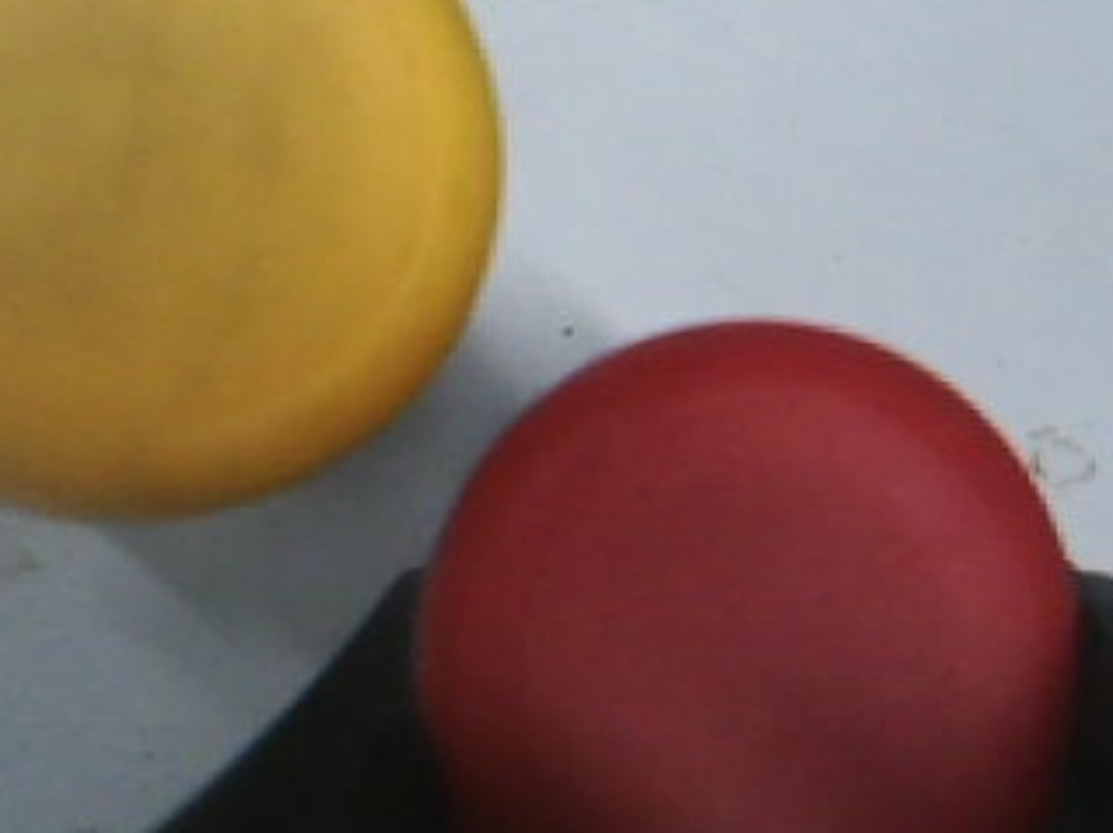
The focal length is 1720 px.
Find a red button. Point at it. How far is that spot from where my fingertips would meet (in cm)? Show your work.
Where the fingertips would meet: at (742, 787), depth ≈ 11.6 cm
Red button: at (750, 666), depth ≈ 9.9 cm
Forward = object depth − fingertip depth = 9.9 − 11.6 = -1.7 cm
Right of the fingertips ≈ 0.1 cm
Down from the fingertips ≈ -1.2 cm
Straight-line distance = √(forward² + right² + down²) = √((-1.7)² + 0.1² + (-1.2)²) = 2.1 cm
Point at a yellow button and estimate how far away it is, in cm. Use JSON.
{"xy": [120, 173], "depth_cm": 8.9}
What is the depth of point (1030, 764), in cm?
10.0
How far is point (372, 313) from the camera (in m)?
0.09
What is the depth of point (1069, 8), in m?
0.20
